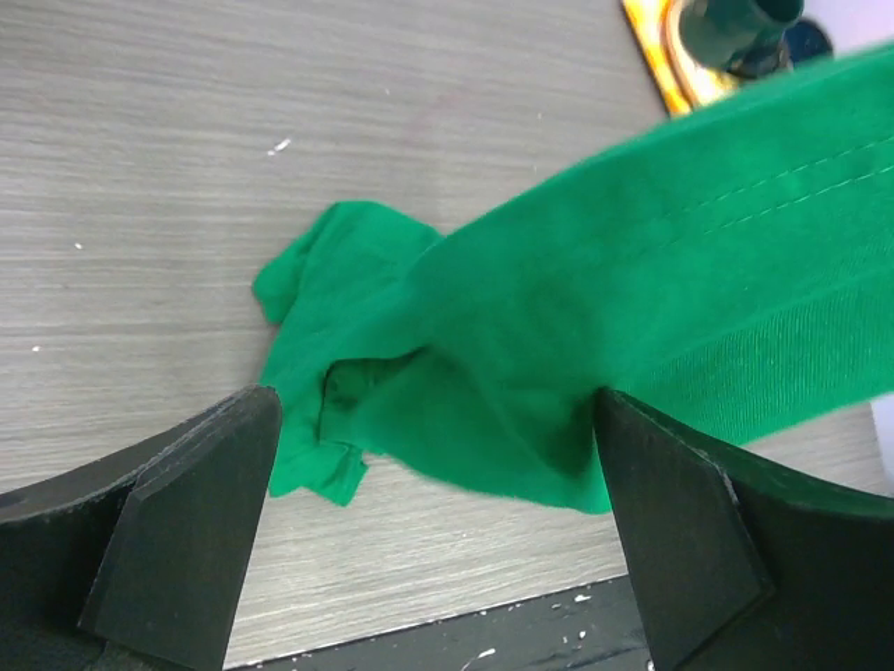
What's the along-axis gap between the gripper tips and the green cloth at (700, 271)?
2.0 centimetres.
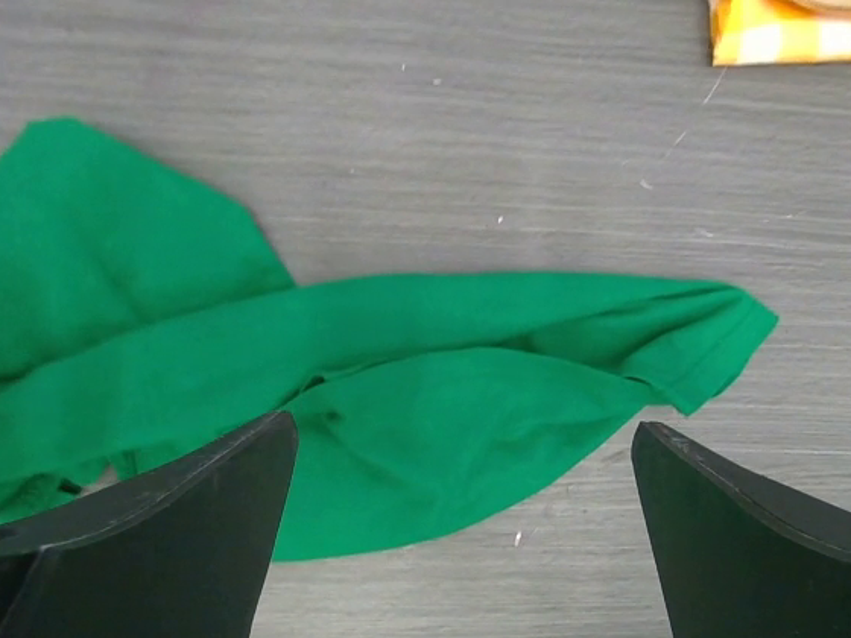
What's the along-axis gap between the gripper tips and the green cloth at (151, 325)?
12.4 centimetres.
